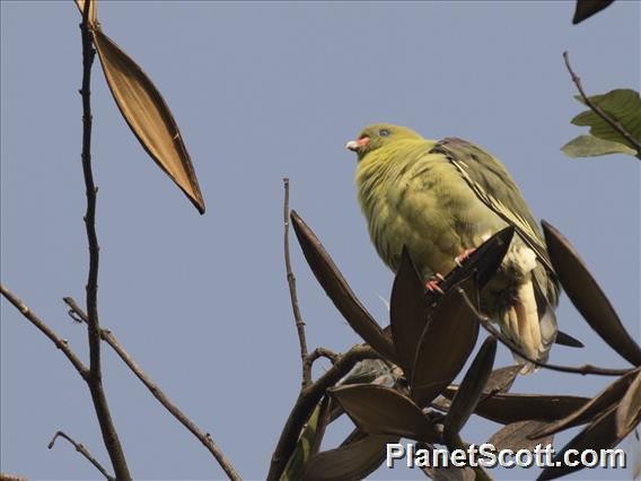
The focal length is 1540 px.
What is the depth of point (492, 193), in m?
1.389
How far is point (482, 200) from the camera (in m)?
1.367
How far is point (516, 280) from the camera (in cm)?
133.3
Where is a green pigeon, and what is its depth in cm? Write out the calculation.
Location: (458, 224)
Edge pixels: (366, 129), (555, 337)
Span in the image = sqrt((555 - 366)^2 + (337 - 129)^2) = 281 px
Physical span: about 25.0 cm
Distance = focal length * physical span / span in the image = 1540 * 25.0 / 281 = 137.0 cm
